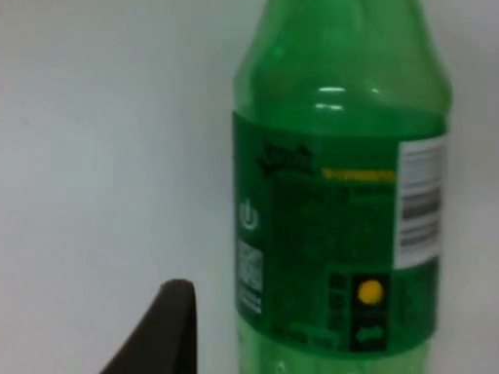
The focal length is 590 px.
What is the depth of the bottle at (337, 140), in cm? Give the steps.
Physical span ≈ 5.7 cm
Edges: (234, 140), (445, 140)
Span in the image = 445 - 234 = 211 px
Distance from the camera = focal length × physical span / span in the image = 590 × 5.7 / 211 = 15.9 cm
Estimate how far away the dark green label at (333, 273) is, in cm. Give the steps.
Physical span ≈ 6.0 cm
Edges: (330, 355), (339, 137)
Span in the image = √((339 - 330)² + (355 - 137)²) = 218 px
Distance from the camera = focal length × physical span / span in the image = 590 × 6.0 / 218 = 16.2 cm
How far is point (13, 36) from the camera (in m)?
0.196
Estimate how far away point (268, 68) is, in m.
0.169
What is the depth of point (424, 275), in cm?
16.2
